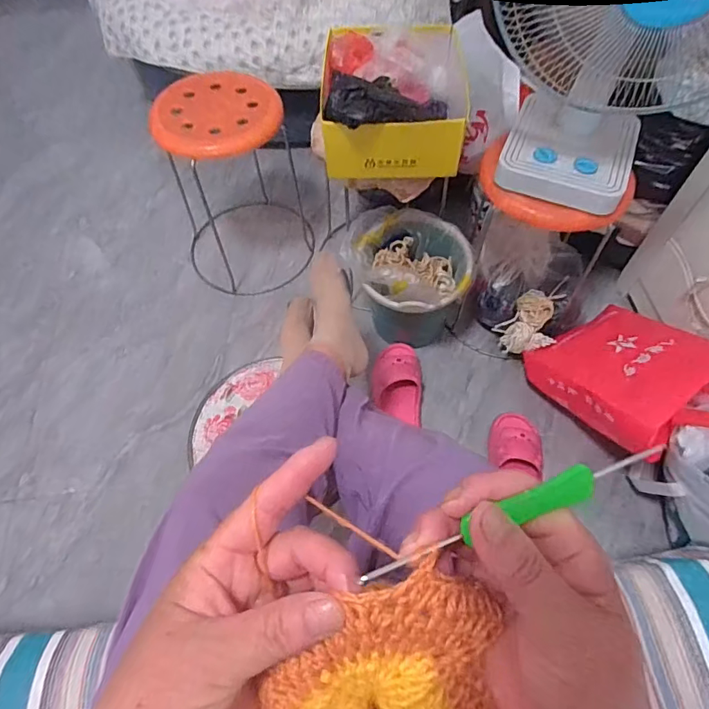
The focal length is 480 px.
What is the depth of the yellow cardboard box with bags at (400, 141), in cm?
93.5
